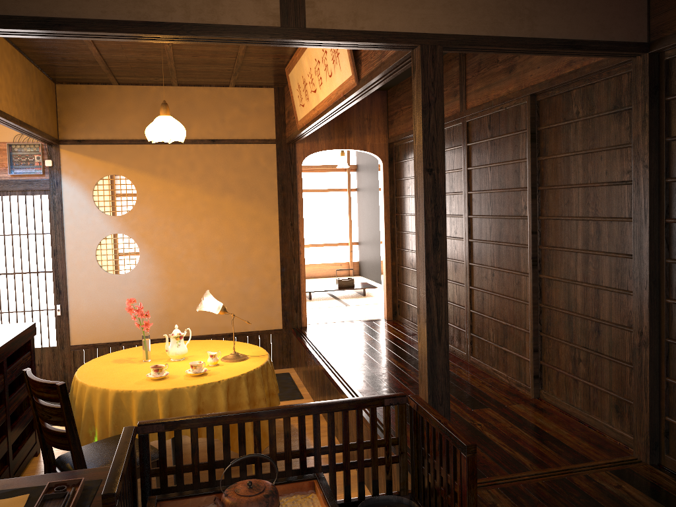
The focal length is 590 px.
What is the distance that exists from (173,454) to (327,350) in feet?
6.47

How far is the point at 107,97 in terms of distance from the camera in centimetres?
585

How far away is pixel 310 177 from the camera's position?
1499 cm

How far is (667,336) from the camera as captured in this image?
283 cm

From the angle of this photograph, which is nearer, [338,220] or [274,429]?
[274,429]

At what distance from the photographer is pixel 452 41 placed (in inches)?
100

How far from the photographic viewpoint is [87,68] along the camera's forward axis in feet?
17.1

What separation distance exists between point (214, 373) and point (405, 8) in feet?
8.27

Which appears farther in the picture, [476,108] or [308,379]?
[308,379]

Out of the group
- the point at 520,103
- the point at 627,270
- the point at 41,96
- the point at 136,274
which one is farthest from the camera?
the point at 136,274

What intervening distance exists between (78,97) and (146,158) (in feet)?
2.84

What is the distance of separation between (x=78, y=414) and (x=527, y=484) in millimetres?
2712

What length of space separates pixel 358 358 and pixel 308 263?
9.95 m

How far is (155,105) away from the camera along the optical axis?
5.96m

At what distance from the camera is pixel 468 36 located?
2.56 metres

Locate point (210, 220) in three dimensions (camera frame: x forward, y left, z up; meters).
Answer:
(6.14, 1.33, 0.17)

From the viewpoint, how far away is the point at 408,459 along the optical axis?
9.91 ft

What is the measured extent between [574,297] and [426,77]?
70.5 inches

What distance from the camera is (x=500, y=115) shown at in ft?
13.8

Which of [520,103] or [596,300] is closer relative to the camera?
[596,300]

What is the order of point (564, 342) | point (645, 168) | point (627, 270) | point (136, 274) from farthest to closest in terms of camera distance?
point (136, 274), point (564, 342), point (627, 270), point (645, 168)

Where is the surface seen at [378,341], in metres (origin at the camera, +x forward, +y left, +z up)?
(5.64, -0.39, -1.01)

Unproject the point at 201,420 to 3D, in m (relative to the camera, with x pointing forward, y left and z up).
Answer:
(2.32, 0.54, -0.73)
